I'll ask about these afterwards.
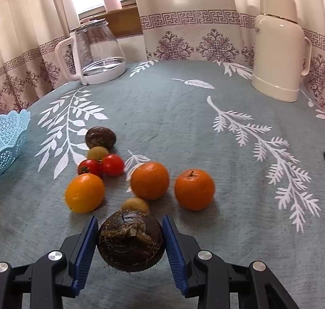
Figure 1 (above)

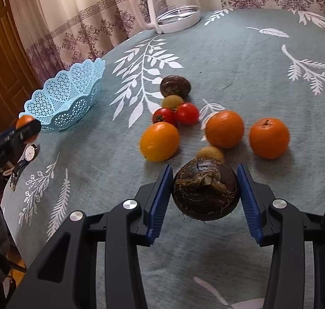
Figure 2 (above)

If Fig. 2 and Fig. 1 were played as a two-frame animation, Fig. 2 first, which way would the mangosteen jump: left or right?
left
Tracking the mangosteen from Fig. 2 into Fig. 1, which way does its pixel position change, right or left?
left
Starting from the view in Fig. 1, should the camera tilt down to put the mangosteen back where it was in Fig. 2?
yes
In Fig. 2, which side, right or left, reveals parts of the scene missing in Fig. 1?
left
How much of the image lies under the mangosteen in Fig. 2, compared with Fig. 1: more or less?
more
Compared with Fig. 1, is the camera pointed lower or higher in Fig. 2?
lower
